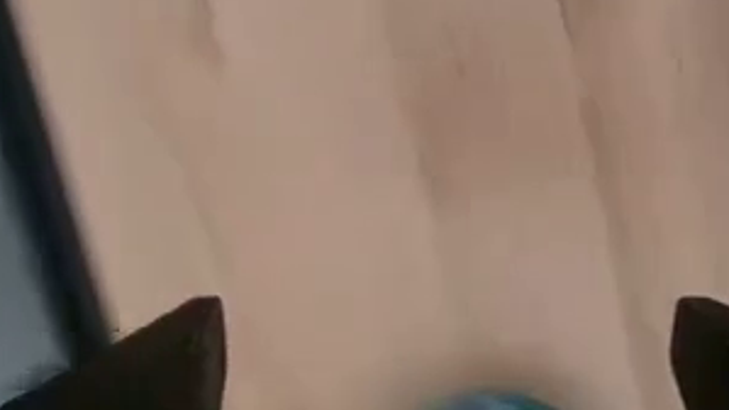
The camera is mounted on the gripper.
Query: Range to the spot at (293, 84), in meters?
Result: around 0.212 meters
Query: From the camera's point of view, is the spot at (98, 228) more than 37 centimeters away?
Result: no
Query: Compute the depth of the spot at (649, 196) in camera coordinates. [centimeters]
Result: around 20.3 centimeters
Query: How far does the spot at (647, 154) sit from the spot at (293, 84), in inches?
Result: around 3.7 inches
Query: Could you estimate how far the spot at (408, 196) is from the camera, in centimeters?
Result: around 21.3 centimeters
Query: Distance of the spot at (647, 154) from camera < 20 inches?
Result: yes
